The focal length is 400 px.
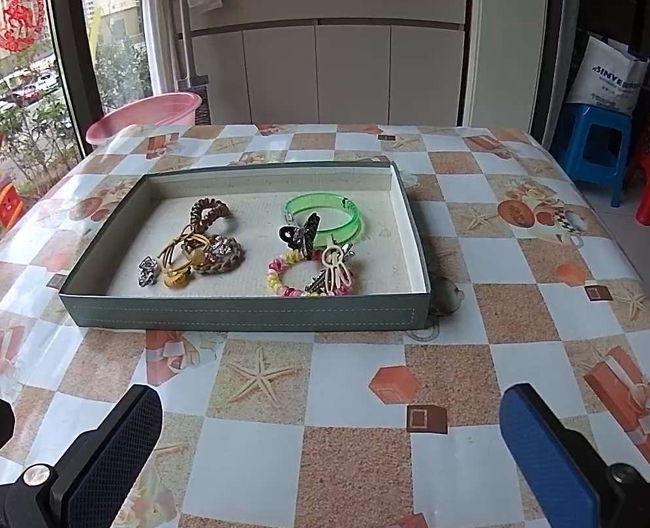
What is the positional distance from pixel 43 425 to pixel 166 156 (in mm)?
426

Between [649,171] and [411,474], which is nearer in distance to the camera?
[411,474]

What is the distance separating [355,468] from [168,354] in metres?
0.16

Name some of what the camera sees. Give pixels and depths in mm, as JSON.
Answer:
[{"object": "jewelry tray", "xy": [249, 316], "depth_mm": 277}, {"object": "checkered counter", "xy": [354, 476], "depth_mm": 203}]

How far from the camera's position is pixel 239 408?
24.0cm

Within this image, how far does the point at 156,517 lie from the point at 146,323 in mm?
151

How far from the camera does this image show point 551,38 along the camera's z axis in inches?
44.65

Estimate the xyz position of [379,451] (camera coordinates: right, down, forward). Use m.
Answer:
(0.032, 0.109, 0.215)

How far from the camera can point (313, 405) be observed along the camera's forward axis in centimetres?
24.1

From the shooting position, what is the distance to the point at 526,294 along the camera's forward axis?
0.31 metres

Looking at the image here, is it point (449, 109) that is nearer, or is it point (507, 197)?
point (507, 197)

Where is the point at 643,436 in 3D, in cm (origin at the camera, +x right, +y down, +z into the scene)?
(21.8, 11.6, 19.0)

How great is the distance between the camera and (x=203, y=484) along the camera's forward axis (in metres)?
0.20

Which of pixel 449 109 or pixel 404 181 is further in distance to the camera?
pixel 449 109

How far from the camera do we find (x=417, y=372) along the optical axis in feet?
0.84

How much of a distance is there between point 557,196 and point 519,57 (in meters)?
1.13

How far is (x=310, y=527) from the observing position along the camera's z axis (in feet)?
0.59

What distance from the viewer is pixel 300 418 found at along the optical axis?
0.770ft
